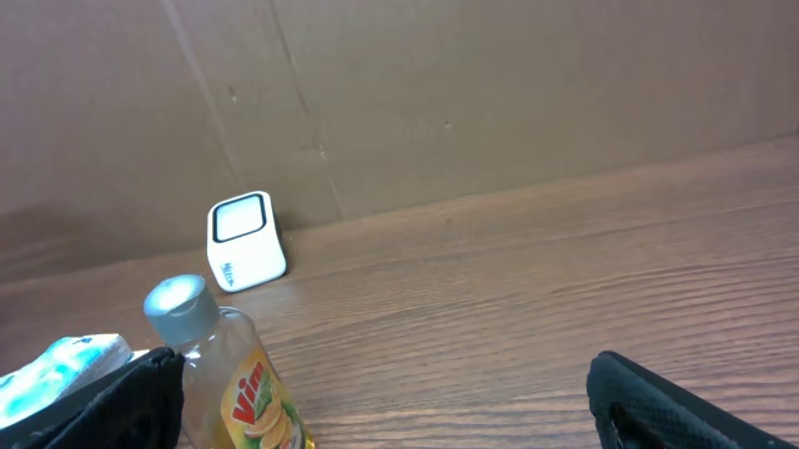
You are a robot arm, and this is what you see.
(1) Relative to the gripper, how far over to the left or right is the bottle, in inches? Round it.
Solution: left: 3
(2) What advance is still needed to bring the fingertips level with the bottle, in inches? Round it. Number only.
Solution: 3
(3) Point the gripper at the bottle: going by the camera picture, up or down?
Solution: down
